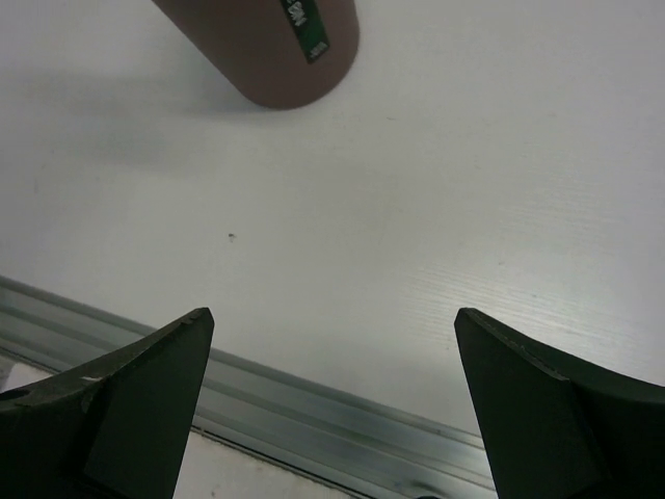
Next: pixel x=106, y=458 or pixel x=352, y=411, which is closer to the camera? -> Pretty sure it's pixel x=106, y=458.
I'd like the distance from the camera to pixel x=475, y=102. -> It's 396mm away.
Could you figure out which of pixel x=144, y=359 and pixel x=65, y=298 is farther away? -> That's pixel x=65, y=298.
Which is further into the scene, pixel x=540, y=376 or pixel x=446, y=403? -> That would be pixel x=446, y=403.
What's the distance between pixel x=144, y=359 and pixel x=106, y=458? -> approx 23mm
